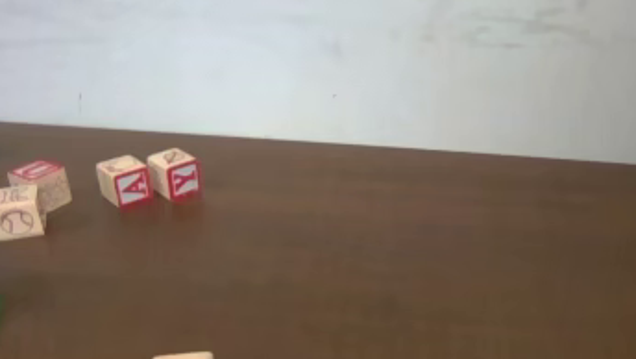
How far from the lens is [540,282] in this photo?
16.03 inches

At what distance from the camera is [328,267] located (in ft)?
1.416

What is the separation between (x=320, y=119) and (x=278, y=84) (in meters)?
0.055

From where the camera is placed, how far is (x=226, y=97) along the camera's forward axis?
2.091 feet

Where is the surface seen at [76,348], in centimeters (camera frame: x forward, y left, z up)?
(36.5, 13.8, -9.9)

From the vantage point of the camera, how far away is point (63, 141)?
642 mm

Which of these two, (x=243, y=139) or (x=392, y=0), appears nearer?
(x=392, y=0)

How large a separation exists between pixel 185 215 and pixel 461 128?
0.929ft

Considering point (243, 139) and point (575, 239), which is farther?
point (243, 139)

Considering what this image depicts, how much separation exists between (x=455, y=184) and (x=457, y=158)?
0.197ft

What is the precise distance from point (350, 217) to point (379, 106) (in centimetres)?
16.1

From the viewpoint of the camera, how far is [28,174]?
50.5cm

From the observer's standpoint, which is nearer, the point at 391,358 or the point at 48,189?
the point at 391,358

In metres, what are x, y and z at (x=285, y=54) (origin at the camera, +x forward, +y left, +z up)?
(0.606, 0.029, 0.121)

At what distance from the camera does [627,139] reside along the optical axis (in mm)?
575

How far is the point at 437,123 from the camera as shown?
60.7 centimetres

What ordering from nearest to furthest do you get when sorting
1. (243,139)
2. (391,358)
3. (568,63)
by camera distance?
(391,358) → (568,63) → (243,139)

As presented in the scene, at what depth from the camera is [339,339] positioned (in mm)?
363

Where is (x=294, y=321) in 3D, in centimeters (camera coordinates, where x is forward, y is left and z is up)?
(37.9, 1.3, -8.9)

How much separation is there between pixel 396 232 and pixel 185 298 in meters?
0.168

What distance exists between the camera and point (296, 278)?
42.1 cm

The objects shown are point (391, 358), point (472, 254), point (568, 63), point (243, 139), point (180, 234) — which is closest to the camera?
point (391, 358)

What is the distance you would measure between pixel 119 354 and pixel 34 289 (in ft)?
0.320
